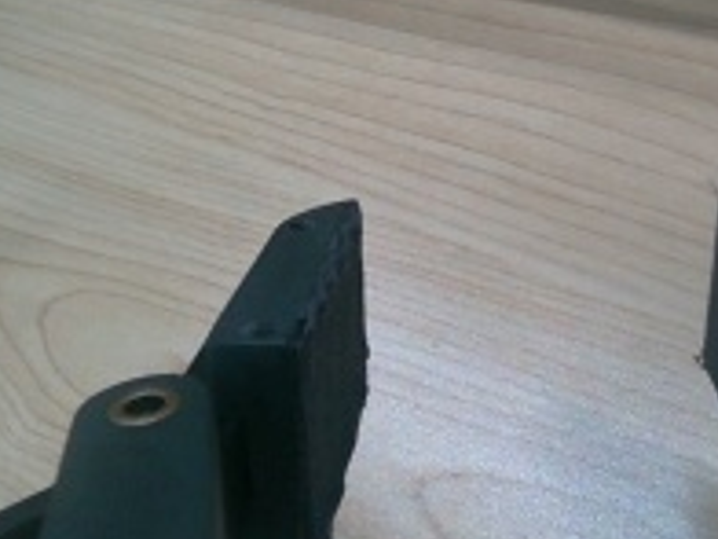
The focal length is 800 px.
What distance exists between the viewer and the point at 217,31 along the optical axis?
246 millimetres

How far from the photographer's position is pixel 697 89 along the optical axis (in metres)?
0.174

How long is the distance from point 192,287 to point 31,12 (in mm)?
158

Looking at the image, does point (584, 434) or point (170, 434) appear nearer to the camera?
point (170, 434)

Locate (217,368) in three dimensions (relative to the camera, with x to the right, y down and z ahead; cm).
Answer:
(-1.2, 0.8, 7.2)

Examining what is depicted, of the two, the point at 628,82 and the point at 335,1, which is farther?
the point at 335,1

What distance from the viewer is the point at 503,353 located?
147 mm

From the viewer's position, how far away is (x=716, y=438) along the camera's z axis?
125 mm

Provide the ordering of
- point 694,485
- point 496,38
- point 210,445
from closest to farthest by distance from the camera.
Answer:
point 210,445 → point 694,485 → point 496,38

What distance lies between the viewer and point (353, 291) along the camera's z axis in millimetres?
91

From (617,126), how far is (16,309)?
0.465ft

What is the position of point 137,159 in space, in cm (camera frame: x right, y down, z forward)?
(-5.6, -2.9, 21.5)

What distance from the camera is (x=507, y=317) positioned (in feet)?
0.498

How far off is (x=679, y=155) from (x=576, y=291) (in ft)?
0.137

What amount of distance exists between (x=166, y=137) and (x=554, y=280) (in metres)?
0.116

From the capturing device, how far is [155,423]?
0.218ft

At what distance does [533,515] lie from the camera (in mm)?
127

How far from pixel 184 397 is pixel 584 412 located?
0.281 feet

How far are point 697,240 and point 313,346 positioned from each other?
103 mm

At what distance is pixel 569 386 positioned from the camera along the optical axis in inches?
5.47

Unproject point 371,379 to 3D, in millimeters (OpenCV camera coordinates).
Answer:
(3, 20, 152)

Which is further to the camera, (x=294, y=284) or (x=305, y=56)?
(x=305, y=56)

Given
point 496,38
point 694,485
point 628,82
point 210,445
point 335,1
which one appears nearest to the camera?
point 210,445
